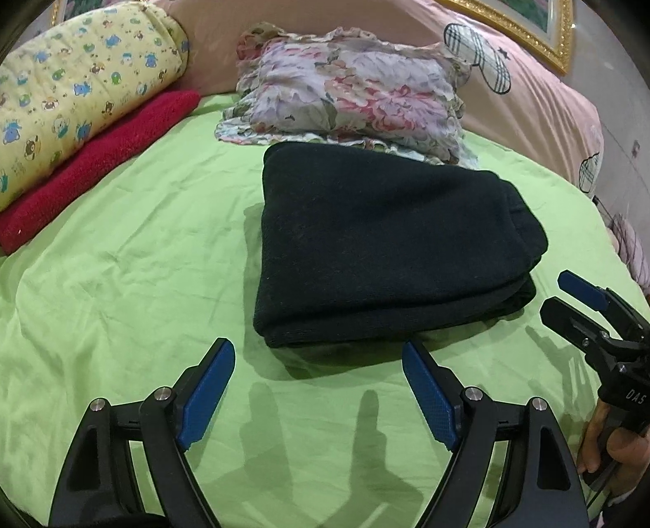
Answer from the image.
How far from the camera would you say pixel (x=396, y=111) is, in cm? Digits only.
35.9

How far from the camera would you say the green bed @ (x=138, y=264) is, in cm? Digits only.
17.3

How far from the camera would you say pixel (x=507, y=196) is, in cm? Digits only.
19.7

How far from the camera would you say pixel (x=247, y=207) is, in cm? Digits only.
24.4

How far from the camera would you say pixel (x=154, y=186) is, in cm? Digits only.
25.2

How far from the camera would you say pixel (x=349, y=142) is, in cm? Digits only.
38.1

